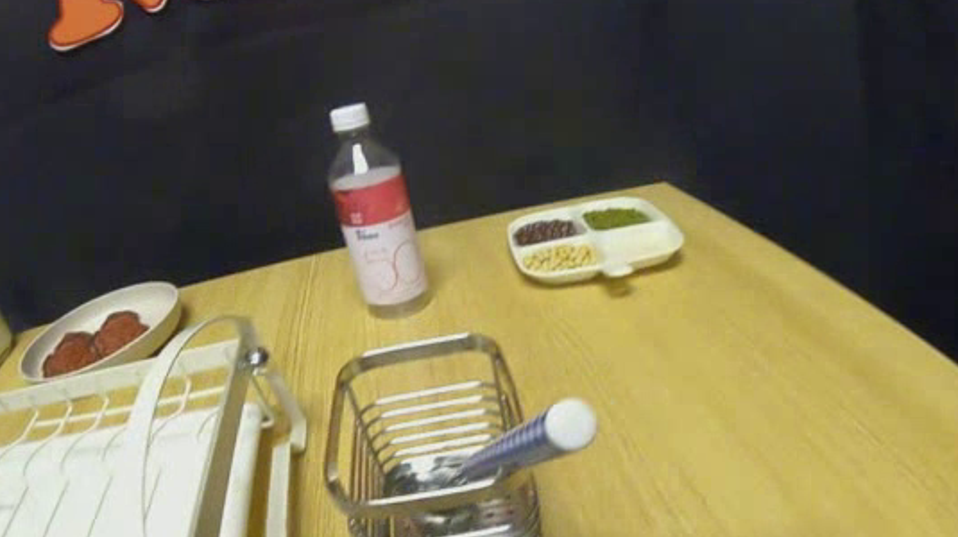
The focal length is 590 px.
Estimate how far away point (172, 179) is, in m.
0.643
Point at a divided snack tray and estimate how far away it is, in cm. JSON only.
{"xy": [641, 244], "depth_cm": 47.6}
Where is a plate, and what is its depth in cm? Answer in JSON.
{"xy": [147, 298], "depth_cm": 58.4}
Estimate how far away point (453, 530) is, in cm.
20.0
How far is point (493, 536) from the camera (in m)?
0.195
